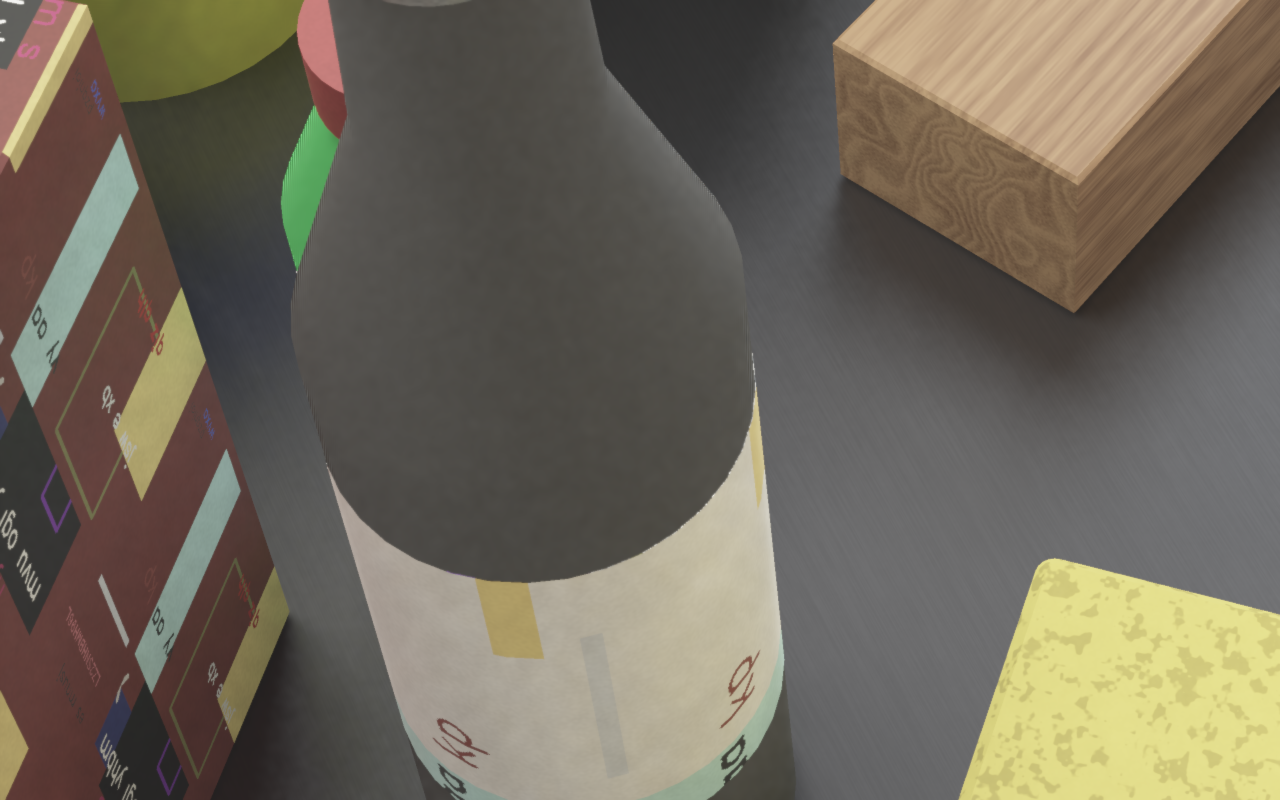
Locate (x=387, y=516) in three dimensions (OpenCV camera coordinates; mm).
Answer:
(-33, 15, 455)

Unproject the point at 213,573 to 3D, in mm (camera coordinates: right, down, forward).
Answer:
(-68, 28, 552)

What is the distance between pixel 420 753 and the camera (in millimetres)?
526

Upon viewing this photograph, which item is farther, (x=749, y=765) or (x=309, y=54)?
(x=749, y=765)

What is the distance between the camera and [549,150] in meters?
0.409

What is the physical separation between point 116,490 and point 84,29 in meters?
0.077

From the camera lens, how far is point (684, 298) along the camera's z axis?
17.19 inches

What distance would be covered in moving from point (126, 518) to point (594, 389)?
0.108 m

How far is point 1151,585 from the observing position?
21.12 inches

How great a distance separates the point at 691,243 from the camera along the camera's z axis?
438 mm

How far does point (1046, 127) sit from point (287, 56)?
0.156 meters

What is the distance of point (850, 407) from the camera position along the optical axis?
1.989 feet

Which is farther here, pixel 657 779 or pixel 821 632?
pixel 821 632

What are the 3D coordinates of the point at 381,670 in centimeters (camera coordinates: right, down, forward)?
(-4.4, 4.6, 58.5)

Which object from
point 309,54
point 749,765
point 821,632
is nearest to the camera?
point 309,54

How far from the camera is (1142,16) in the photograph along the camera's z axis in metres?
0.599

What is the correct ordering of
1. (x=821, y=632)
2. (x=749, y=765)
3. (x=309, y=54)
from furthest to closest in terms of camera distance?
1. (x=821, y=632)
2. (x=749, y=765)
3. (x=309, y=54)

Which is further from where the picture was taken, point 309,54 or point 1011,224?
point 1011,224

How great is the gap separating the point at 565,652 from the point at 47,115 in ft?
0.328

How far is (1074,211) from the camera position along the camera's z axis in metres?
0.588

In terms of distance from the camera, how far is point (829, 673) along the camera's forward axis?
57.7 cm

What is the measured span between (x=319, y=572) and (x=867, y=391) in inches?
3.96

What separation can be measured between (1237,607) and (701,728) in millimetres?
89
